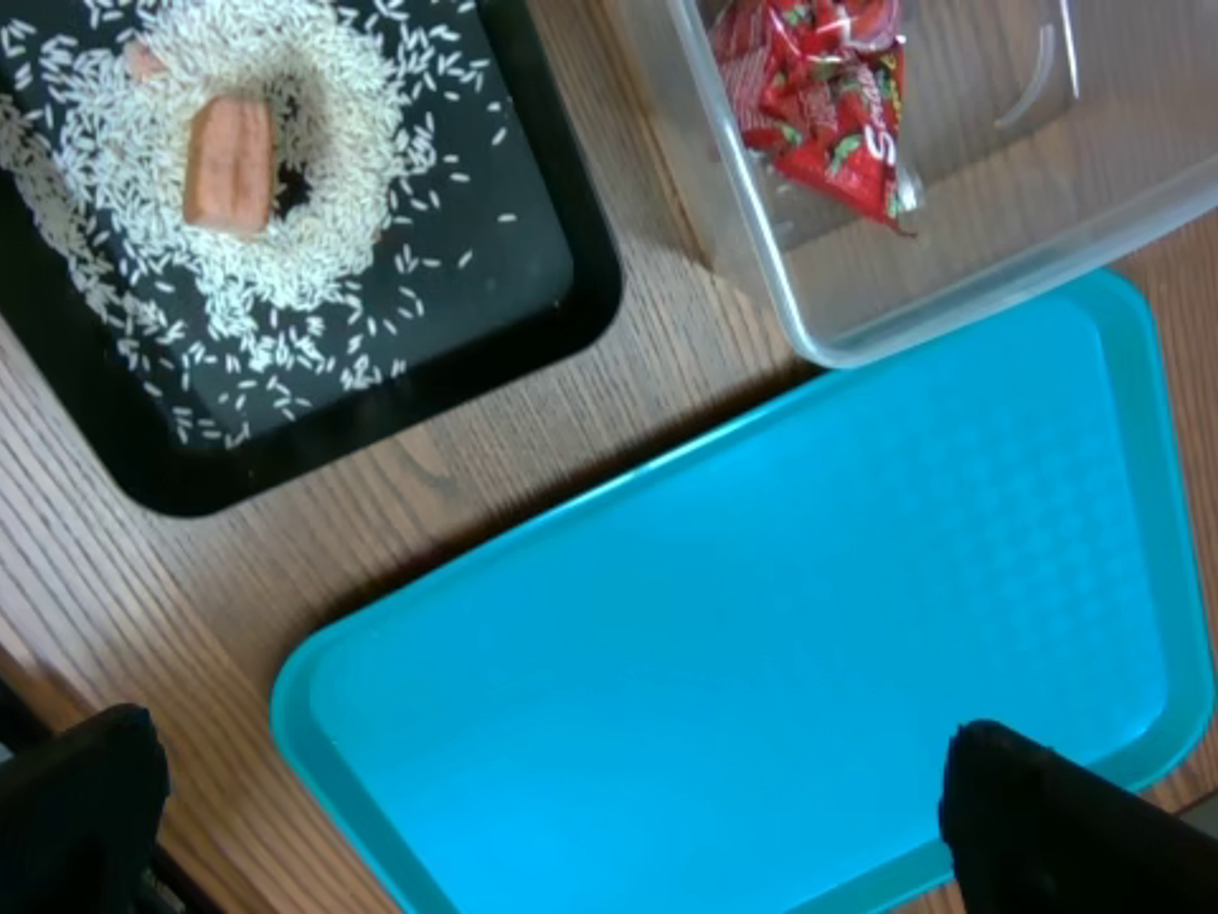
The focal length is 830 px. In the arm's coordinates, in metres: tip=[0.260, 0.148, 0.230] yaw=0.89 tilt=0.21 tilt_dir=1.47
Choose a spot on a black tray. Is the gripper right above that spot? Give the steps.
Black tray: at (511, 321)
Where the gripper would land: (449, 342)
Gap right in the picture: about 0.024 m
Gap up in the picture: about 0.007 m
Picture right, in the arm's axes = (cos(yaw), sin(yaw)) = (cos(0.89), sin(0.89)) = (0.629, 0.777)
Picture up, in the arm's axes = (-sin(yaw), cos(yaw)) = (-0.777, 0.629)
Move = gap right * picture right + gap up * picture up = 0.024 * (0.629, 0.777) + 0.007 * (-0.777, 0.629) = (0.010, 0.023) m
Goal = tip + move = (0.260, 0.148) + (0.010, 0.023) = (0.270, 0.171) m
Distance to move = sqrt(0.010^2 + 0.023^2) = 0.025 m
Lined up (within 0.02 m)? 0.025 >= 0.02, so no
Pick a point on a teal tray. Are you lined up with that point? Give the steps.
Teal tray: at (630, 722)
Where the gripper would land: (449, 342)
Gap right in the picture: about 0.079 m
Gap up in the picture: about -0.185 m
Picture right, in the arm's axes = (cos(yaw), sin(yaw)) = (cos(0.89), sin(0.89)) = (0.629, 0.777)
Picture up, in the arm's axes = (-sin(yaw), cos(yaw)) = (-0.777, 0.629)
Move = gap right * picture right + gap up * picture up = 0.079 * (0.629, 0.777) + (-0.185) * (-0.777, 0.629) = (0.193, -0.055) m
Goal = tip + move = (0.260, 0.148) + (0.193, -0.055) = (0.453, 0.093) m
Distance to move = sqrt(0.193^2 + (-0.055)^2) = 0.201 m
Lined up (within 0.02 m)? 0.201 >= 0.02, so no
